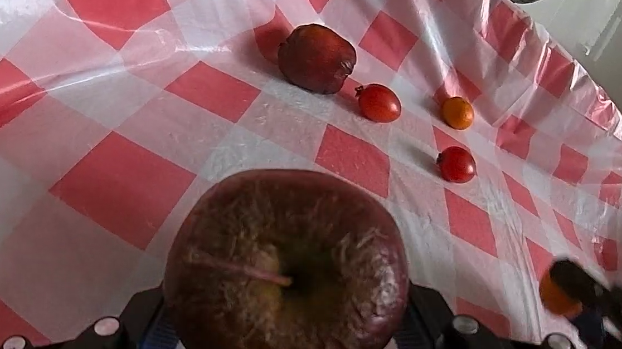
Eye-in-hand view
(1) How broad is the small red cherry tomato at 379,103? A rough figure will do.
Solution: 4 cm.
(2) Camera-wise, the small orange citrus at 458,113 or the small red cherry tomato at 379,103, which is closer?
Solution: The small red cherry tomato.
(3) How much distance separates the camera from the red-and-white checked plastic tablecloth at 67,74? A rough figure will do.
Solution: 17 cm.
